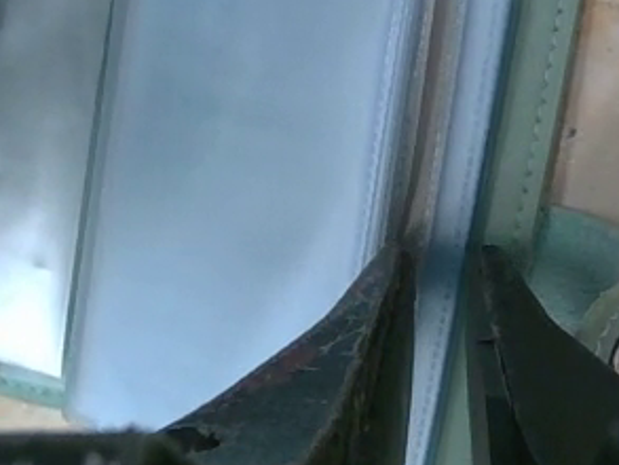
the point at (148, 203) distance from lens	17.6 cm.
the point at (408, 305) z-depth	15.0 cm.
sensor-to-point at (263, 423) distance	8.1 cm.
the point at (461, 125) observed depth	15.0 cm.
